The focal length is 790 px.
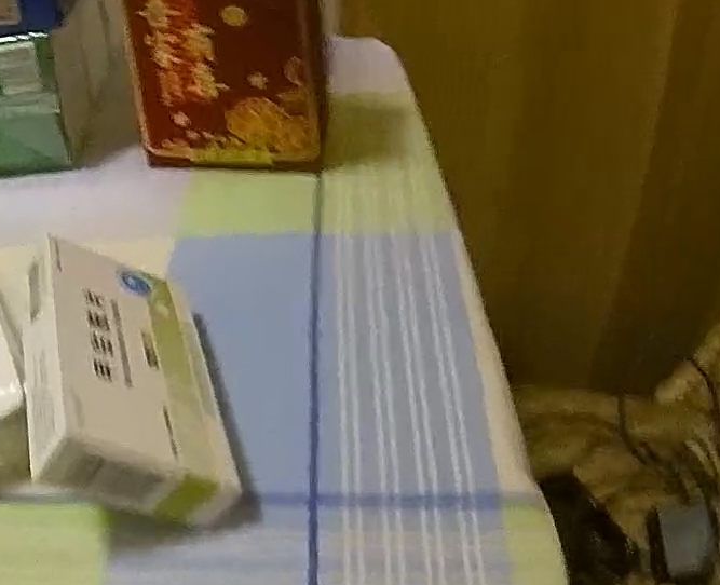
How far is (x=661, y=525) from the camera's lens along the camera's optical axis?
63.6 cm

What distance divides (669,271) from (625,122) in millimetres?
195

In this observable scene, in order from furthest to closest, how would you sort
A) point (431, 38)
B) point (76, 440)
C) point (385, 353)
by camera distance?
1. point (431, 38)
2. point (385, 353)
3. point (76, 440)

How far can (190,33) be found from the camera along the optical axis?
41.5cm

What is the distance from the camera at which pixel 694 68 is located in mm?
704

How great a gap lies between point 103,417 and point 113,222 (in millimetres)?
209

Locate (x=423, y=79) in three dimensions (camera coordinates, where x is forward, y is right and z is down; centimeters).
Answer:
(69.4, 6.1, -18.7)

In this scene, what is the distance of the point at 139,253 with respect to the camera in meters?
0.418

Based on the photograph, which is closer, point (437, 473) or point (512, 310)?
point (437, 473)

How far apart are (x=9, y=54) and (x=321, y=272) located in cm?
22.3

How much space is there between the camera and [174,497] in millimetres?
267

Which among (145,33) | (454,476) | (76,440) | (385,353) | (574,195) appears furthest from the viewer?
(574,195)

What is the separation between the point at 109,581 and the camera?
0.871 feet

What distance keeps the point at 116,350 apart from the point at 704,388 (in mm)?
691

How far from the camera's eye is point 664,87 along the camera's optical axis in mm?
713

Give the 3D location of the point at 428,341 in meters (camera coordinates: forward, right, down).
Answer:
(0.371, 0.031, 0.022)

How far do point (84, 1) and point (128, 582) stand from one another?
1.222 feet

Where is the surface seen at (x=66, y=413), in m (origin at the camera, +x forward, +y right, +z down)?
(0.243, -0.093, 0.038)

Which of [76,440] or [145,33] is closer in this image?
[76,440]

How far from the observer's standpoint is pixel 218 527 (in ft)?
0.943

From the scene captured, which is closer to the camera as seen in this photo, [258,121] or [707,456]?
[258,121]

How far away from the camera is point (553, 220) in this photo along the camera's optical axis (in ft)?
2.620

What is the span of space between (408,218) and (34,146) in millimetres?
230
